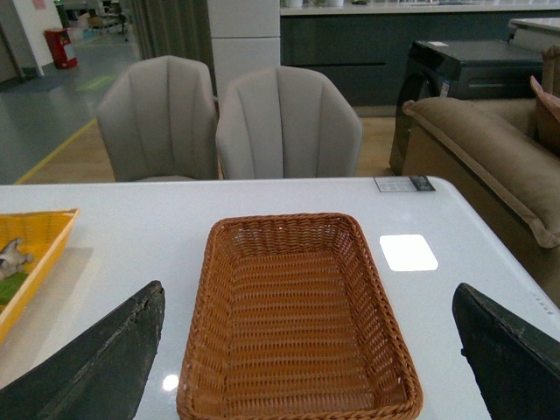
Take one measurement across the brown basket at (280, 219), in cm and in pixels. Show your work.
Real size ~ 24.5 cm
Edges: (192, 316), (394, 316)
Size in pixels = 394 - 192 = 202 px
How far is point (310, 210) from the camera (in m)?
0.742
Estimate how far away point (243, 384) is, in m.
0.409
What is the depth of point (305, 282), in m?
0.549
